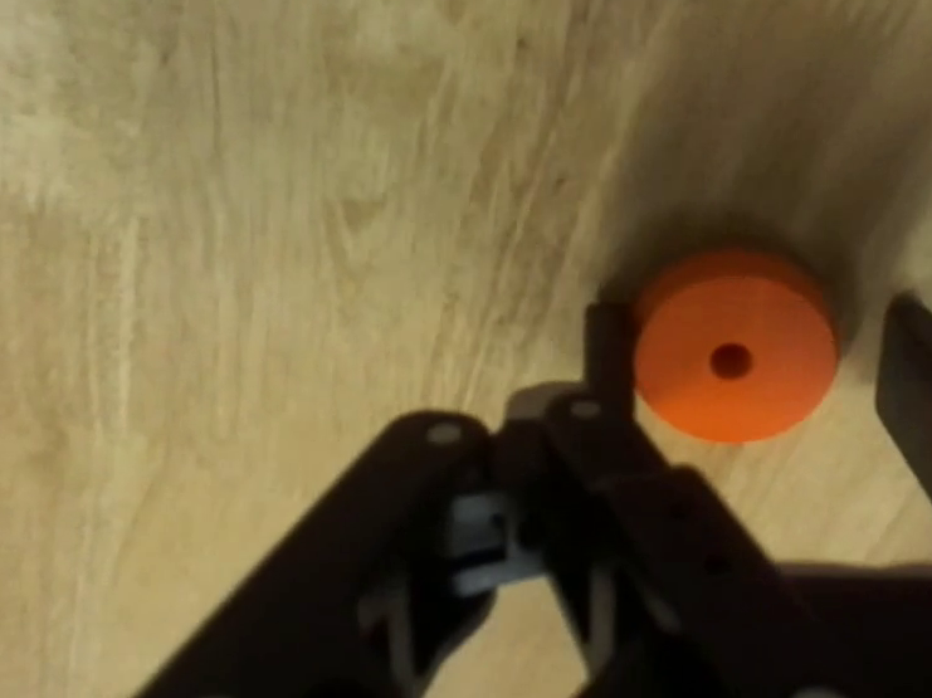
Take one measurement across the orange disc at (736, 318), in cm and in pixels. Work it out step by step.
Physical size ≈ 3.4 cm
Endpoints: (736, 250), (736, 442)
Size in pixels = 442 − 250 = 192 px
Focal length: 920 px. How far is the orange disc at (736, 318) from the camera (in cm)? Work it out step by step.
Depth = focal length × physical size / size in pixels = 920 × 3.4 / 192 = 16.3 cm
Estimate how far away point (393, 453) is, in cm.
11.3
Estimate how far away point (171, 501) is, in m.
0.196
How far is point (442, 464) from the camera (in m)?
0.110
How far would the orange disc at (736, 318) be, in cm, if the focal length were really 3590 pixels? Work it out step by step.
Depth = focal length × physical size / size in pixels = 3590 × 3.4 / 192 = 63.6 cm
